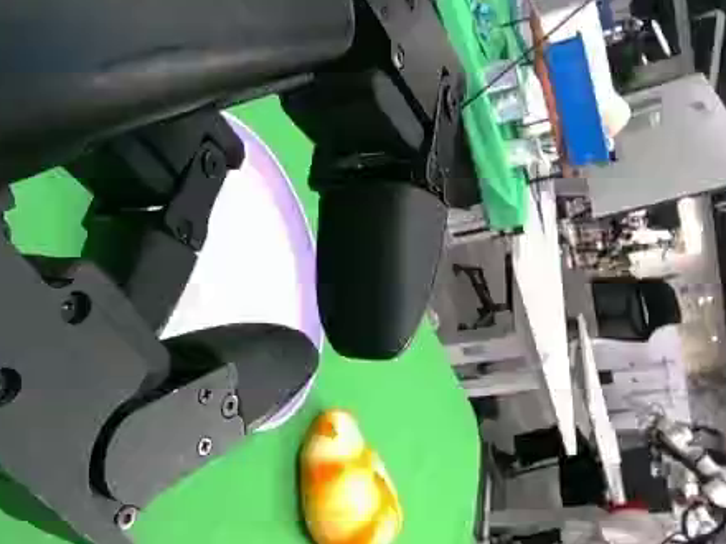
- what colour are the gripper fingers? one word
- Black
- Is the point at 282,131 nearer to the point the photo was taken from than the roll @ 347,490?
- no
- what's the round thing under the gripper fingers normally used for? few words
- serving food
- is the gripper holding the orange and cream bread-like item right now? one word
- No
